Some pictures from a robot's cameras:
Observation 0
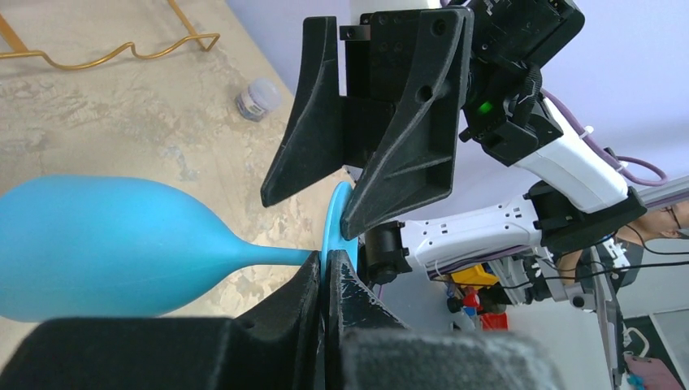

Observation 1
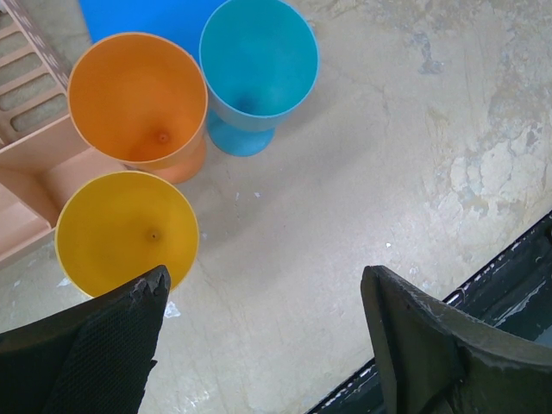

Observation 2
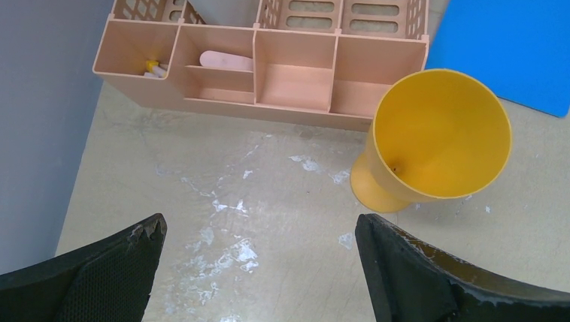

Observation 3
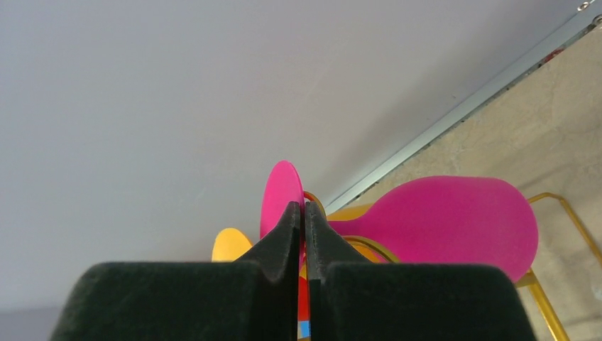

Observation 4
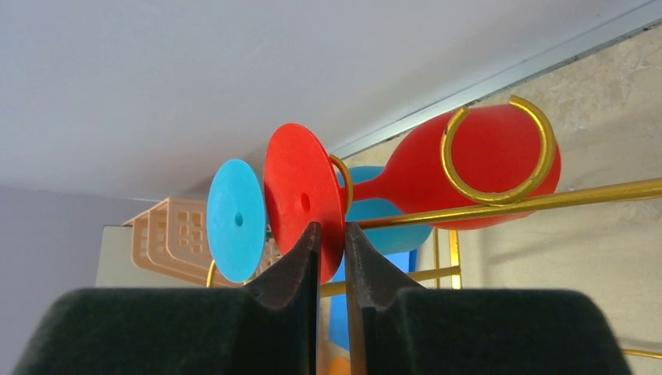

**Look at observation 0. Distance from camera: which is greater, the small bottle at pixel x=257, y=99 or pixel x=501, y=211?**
The small bottle at pixel x=257, y=99.

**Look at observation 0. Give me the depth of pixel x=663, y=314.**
2.570 metres.

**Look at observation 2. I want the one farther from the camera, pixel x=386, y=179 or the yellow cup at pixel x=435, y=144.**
The yellow cup at pixel x=435, y=144.

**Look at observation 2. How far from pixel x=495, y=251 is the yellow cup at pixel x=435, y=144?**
0.152 metres.

